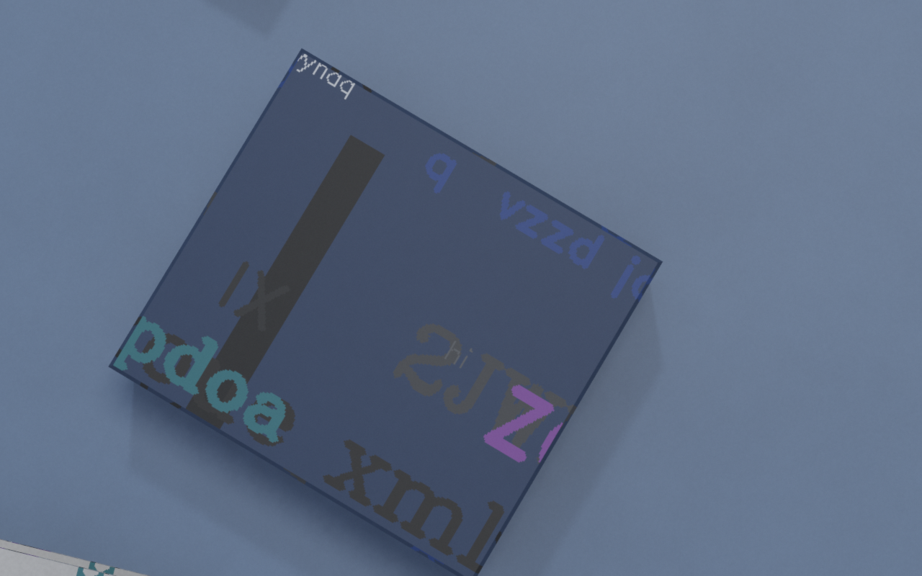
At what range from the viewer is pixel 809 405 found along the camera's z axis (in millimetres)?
364

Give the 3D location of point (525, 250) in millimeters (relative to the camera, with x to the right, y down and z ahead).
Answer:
(13, -7, 337)

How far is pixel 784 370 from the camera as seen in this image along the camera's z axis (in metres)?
0.364

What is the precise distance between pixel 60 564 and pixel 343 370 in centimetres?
7.2

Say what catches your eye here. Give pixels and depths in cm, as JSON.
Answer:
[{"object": "box", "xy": [386, 315], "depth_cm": 33.7}]

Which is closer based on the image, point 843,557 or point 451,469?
point 451,469

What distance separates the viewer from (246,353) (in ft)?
1.103

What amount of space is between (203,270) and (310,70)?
0.146ft

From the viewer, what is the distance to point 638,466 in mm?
363

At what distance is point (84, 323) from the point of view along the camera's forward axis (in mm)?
365

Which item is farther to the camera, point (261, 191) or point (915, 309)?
point (915, 309)

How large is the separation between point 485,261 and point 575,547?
67mm

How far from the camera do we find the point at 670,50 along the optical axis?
1.208 ft

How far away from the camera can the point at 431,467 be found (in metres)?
0.335

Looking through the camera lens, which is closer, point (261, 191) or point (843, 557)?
point (261, 191)

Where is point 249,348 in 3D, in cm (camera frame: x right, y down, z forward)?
(-4.1, 1.2, 33.6)

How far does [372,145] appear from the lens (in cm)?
33.9

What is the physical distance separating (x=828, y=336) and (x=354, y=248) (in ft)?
0.340
